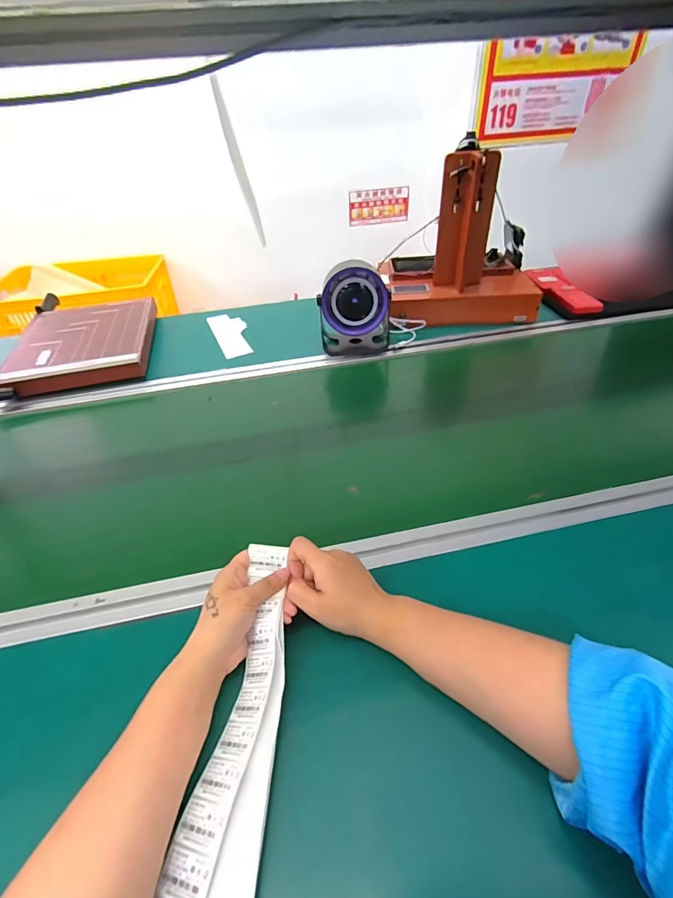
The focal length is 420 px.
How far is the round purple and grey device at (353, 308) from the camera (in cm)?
78.3
